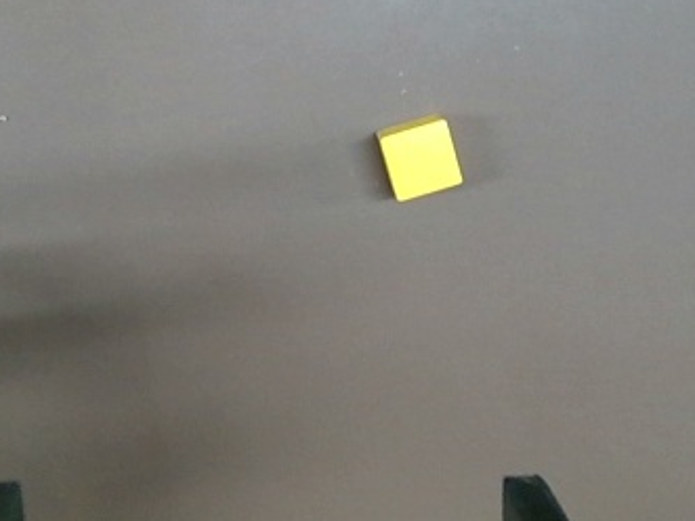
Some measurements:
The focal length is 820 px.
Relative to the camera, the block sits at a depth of 60 cm.
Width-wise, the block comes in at 5 cm.
